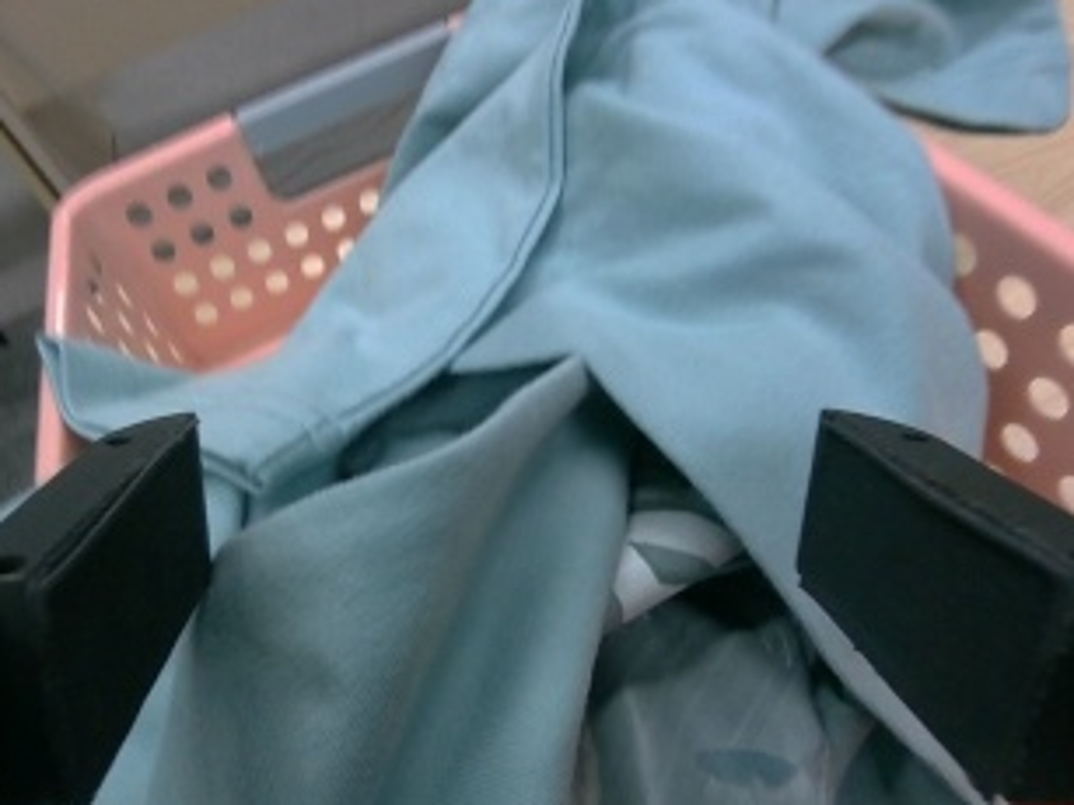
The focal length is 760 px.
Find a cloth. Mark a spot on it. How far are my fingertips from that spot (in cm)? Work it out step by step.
Where the fingertips would meet: at (508, 446), depth ≈ 11.4 cm
Cloth: at (641, 278), depth ≈ 15.5 cm
Forward = object depth − fingertip depth = 15.5 − 11.4 = 4.1 cm
Right of the fingertips ≈ 3.1 cm
Down from the fingertips ≈ -3.2 cm
Total distance = √(forward² + right² + down²) = √(4.1² + 3.1² + (-3.2)²) = 6.1 cm
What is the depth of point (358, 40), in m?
1.960
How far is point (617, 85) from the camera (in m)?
0.179
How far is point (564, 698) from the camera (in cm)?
11.0
